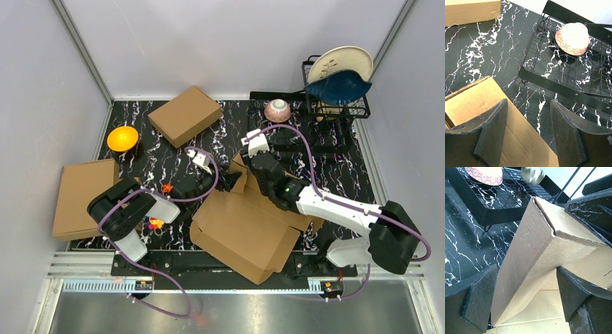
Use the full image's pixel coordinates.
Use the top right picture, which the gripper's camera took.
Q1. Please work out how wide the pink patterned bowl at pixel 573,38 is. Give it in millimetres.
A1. Approximately 106 millimetres.

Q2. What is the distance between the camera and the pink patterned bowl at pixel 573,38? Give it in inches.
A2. Approximately 16.1 inches.

